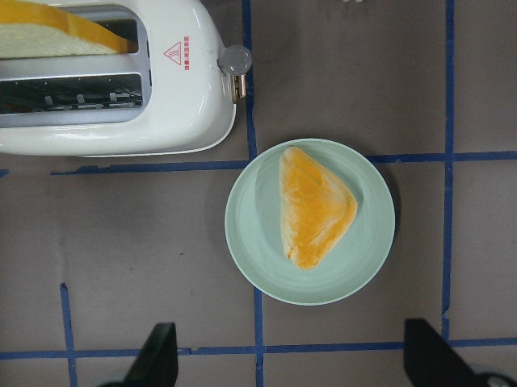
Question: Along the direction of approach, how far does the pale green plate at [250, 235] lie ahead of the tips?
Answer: 298 mm

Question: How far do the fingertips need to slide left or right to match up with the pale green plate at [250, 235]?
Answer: 26 mm left

